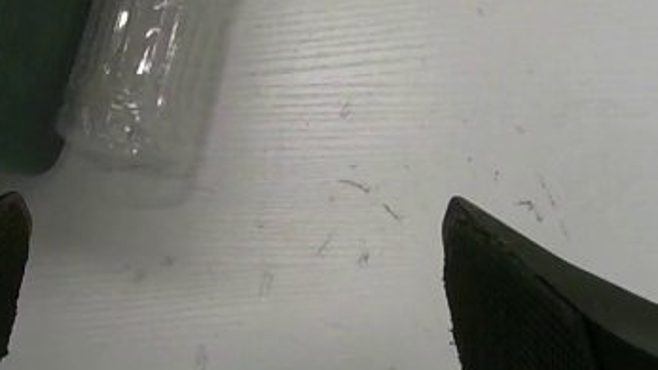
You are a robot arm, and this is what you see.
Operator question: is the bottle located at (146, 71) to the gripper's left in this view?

Yes.

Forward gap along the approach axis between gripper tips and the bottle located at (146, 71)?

6 in.

